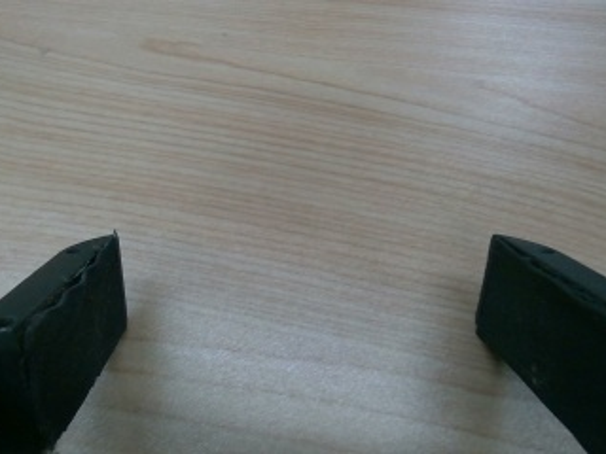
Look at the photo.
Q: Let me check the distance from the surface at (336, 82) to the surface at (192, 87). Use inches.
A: 1.9in.
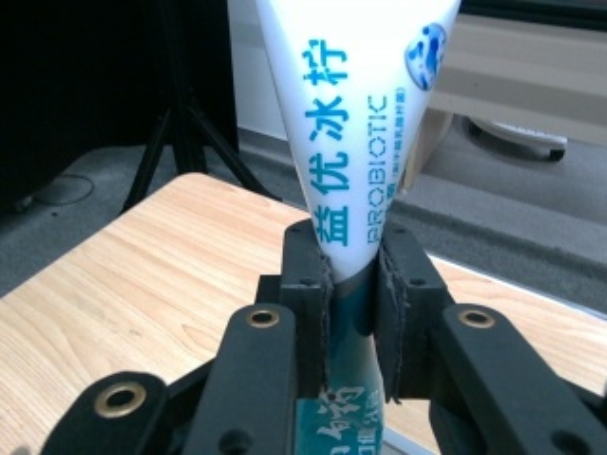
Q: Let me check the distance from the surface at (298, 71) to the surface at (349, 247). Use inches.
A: 1.4in.
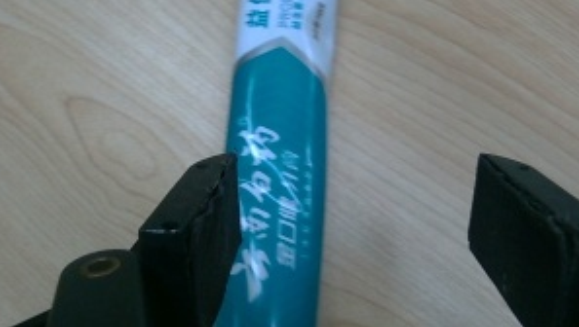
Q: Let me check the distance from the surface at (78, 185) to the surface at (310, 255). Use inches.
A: 3.4in.
